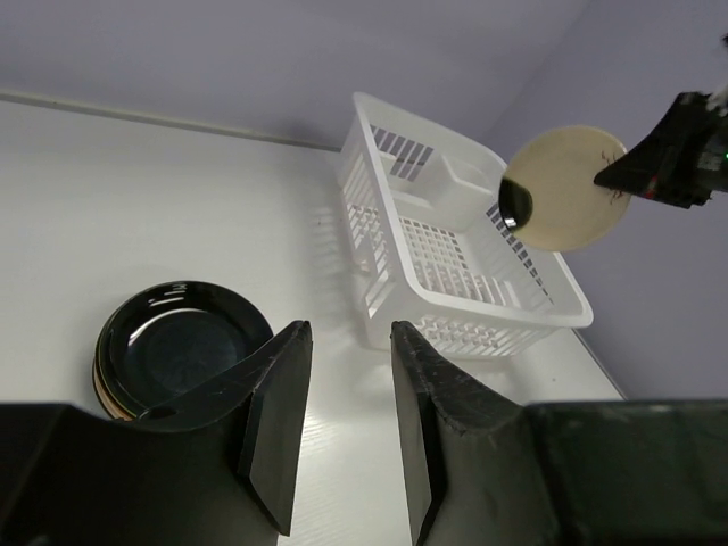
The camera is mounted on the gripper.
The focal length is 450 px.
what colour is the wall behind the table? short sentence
The wall is a greyish purple.
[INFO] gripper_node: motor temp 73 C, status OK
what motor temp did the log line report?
73 C
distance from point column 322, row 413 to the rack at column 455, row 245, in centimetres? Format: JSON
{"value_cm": 44.4}
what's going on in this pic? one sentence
A wrist camera looks past its black gripper jaws at a white table with a stack of dishes and a white plastic basket, while another dark gripper at the right holds a cream-coloured dish.
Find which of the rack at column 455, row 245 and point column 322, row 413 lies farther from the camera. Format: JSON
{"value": "rack at column 455, row 245"}
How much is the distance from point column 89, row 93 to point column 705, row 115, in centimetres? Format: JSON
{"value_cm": 73.3}
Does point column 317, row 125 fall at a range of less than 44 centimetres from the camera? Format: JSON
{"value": false}
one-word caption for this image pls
Dishes
